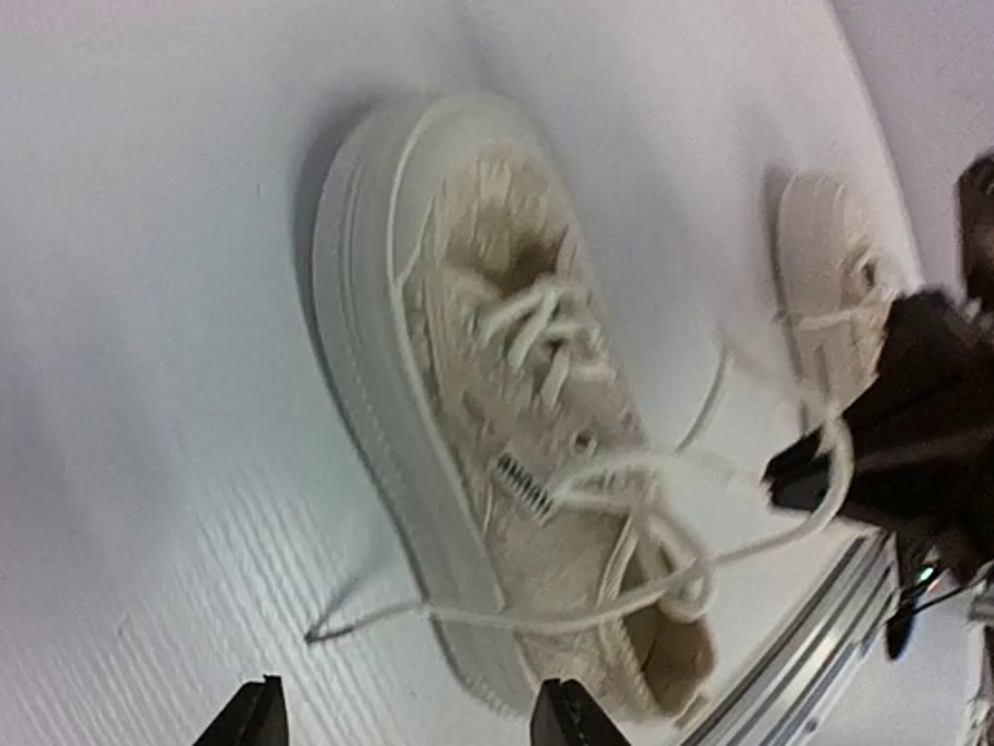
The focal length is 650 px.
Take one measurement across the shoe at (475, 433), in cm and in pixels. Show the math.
Actual size ~ 9.2 cm
Edge pixels: (373, 473), (623, 376)
Apparent size = sqrt((623 - 373)**2 + (473 - 376)**2) = 268 px
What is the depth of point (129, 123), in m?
0.198
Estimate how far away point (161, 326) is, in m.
0.201
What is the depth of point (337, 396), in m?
0.229
